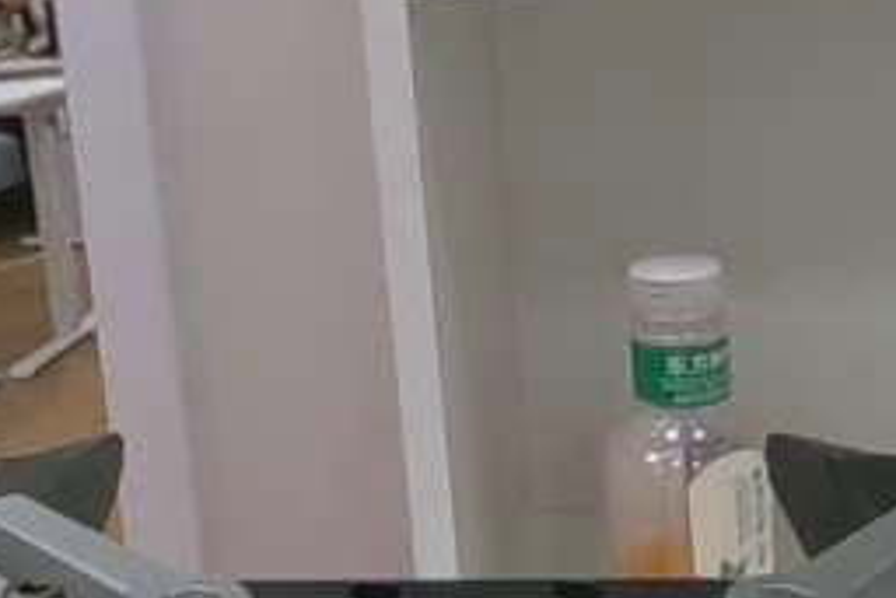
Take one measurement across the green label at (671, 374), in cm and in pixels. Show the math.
True size ~ 3.9 cm
Edges: (635, 374), (729, 374)
Apparent size = 729 - 635 = 94 px
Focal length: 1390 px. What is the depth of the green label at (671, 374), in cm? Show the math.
Depth = focal length * true size / apparent size = 1390 * 3.9 / 94 = 57.7 cm
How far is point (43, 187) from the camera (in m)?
4.016
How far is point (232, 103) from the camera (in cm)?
81.5
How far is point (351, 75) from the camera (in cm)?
79.7
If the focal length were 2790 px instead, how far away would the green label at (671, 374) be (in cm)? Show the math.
Depth = focal length * true size / apparent size = 2790 * 3.9 / 94 = 115.8 cm
